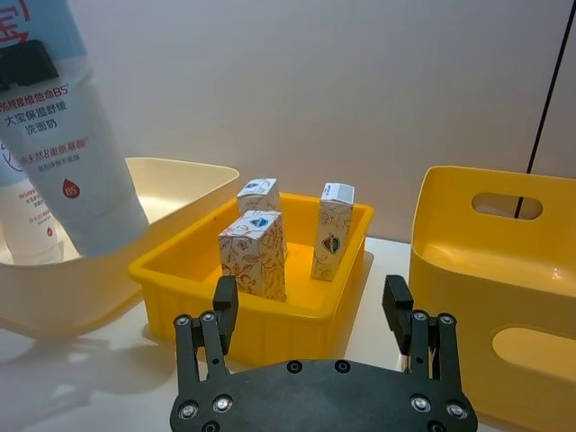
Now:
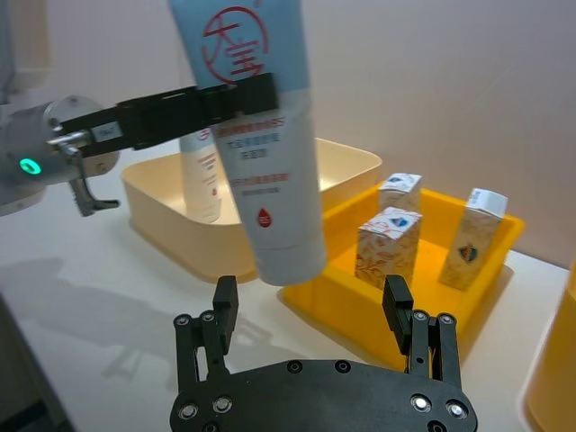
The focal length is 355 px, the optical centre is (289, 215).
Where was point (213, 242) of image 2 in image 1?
[48, 287]
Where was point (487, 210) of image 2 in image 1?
[339, 199]
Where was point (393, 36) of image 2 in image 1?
[229, 50]
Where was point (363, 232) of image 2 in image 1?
[224, 239]
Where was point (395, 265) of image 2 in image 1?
[263, 266]
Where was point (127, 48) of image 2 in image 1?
out of view
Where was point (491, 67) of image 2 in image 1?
[320, 74]
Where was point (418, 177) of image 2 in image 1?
[274, 180]
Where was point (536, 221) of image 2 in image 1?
[382, 207]
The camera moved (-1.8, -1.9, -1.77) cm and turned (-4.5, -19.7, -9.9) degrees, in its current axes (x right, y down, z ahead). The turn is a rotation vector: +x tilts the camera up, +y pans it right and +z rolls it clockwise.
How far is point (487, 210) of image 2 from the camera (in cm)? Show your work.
Same point in image 1: (339, 199)
Lens distortion: small
Without the rotation = (339, 199) rotated by (4.5, 19.7, 9.9) degrees = (481, 189)
Disparity in y = 189 - 210 = -21 px
Pixels from centre = 189 - 215 = -26 px
Depth = (focal length * move down - pixels from centre * move ahead) / disparity = (355 * (-1.9) - (-26) * (-1.77)) / (-21) = (-674.5 - 46.02) / (-21) = -720.52 / (-21) = 34.3 cm
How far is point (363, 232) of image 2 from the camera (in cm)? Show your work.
Same point in image 1: (224, 239)
Lens distortion: small
Without the rotation = (224, 239) rotated by (4.5, 19.7, 9.9) degrees = (346, 210)
Disparity in y = 210 - 232 = -22 px
Pixels from centre = 210 - 215 = -5 px
Depth = (focal length * move down - pixels from centre * move ahead) / disparity = (355 * (-1.9) - (-5) * (-1.77)) / (-22) = (-674.5 - 8.85) / (-22) = -683.35 / (-22) = 31.1 cm
